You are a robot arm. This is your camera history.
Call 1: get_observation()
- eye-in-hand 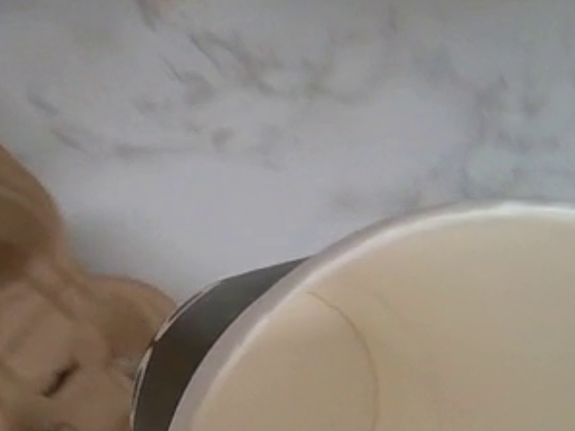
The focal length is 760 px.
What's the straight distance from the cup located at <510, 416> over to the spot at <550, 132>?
44.2 centimeters
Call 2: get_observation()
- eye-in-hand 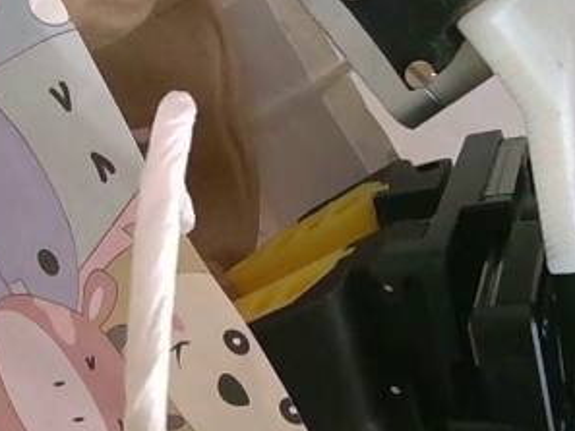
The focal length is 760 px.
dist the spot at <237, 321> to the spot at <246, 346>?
0.5 centimeters
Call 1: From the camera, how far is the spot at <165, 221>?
40.4 centimeters
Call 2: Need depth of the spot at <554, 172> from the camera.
14.6 centimeters
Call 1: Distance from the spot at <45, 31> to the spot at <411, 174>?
23.7 centimeters
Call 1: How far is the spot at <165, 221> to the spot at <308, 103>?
12.0 centimeters
